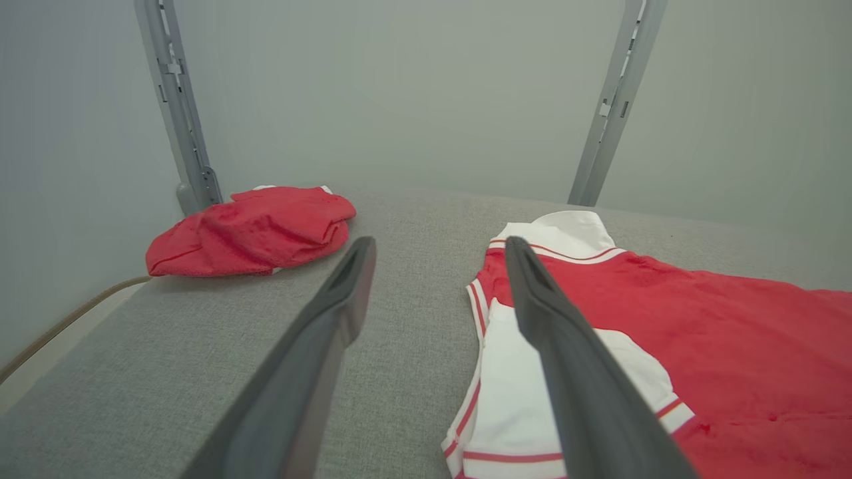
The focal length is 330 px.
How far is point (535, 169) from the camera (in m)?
0.80
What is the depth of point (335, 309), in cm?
7.7
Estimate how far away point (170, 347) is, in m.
0.25
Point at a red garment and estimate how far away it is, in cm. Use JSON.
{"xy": [273, 230], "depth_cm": 30.2}
